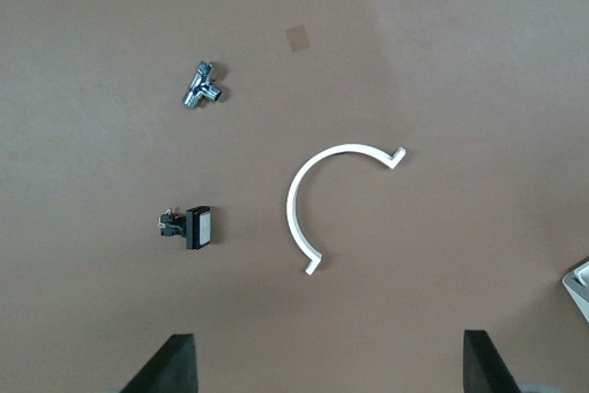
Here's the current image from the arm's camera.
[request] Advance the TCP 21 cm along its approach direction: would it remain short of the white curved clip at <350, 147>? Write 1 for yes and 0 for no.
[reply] 1
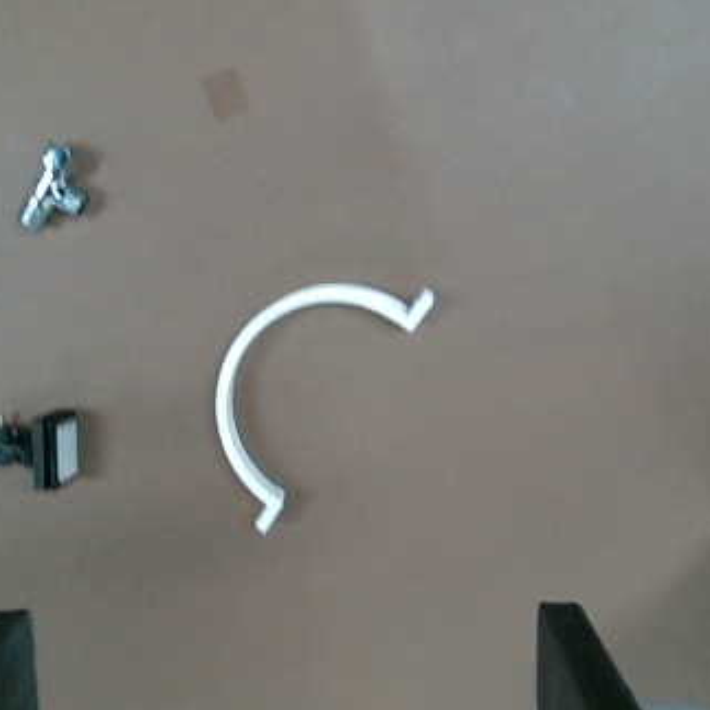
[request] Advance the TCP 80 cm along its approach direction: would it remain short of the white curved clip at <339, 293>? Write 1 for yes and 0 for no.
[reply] 0
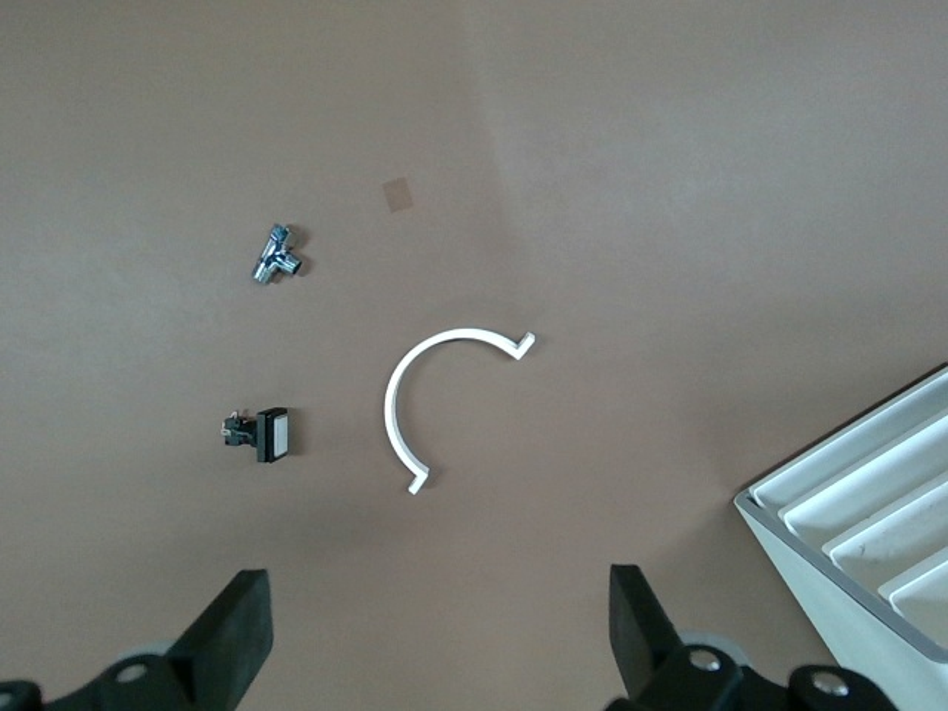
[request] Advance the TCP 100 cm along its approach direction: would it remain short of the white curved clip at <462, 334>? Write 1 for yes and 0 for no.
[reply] 0
